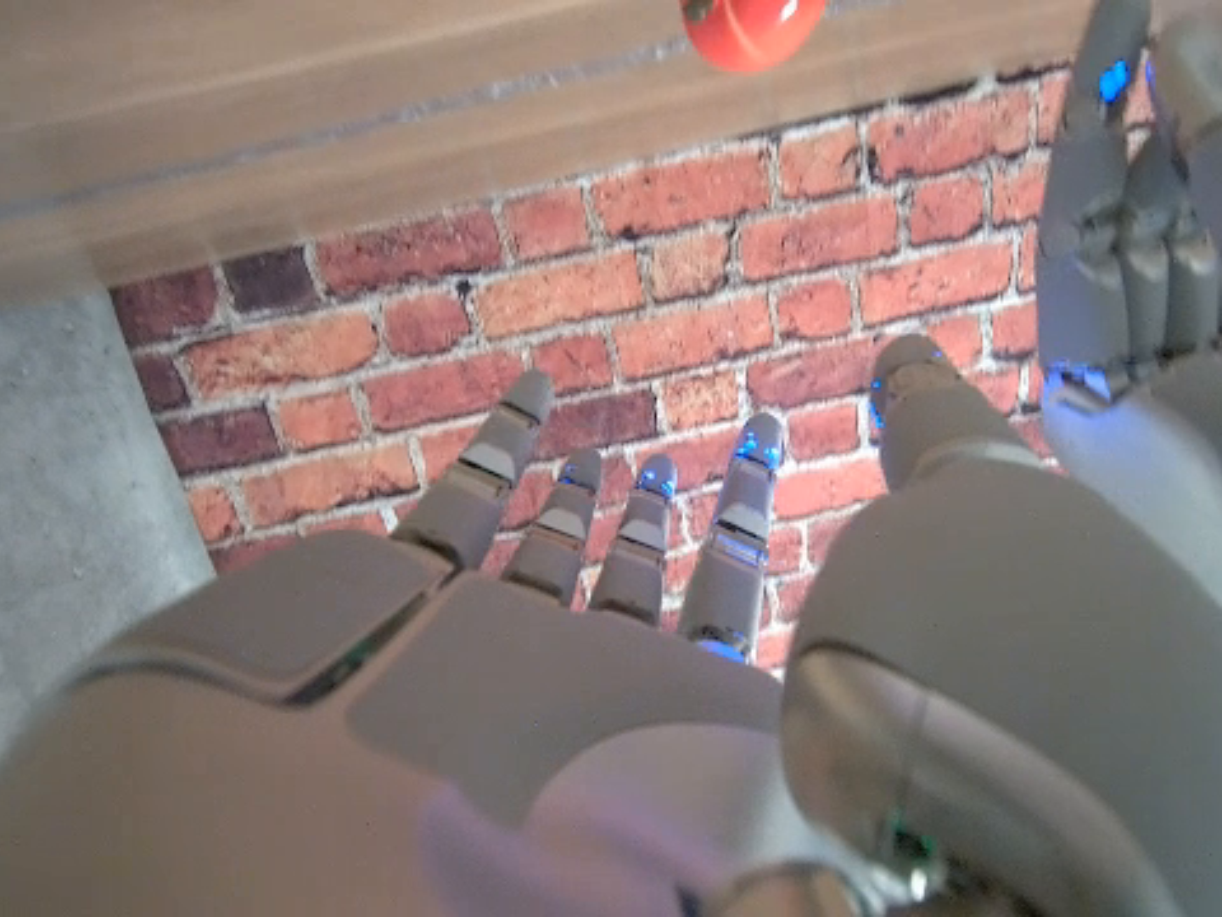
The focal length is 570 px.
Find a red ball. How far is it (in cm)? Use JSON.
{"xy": [749, 34], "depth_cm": 20.6}
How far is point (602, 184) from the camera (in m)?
0.587
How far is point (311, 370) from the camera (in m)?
0.614
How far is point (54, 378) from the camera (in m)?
0.571
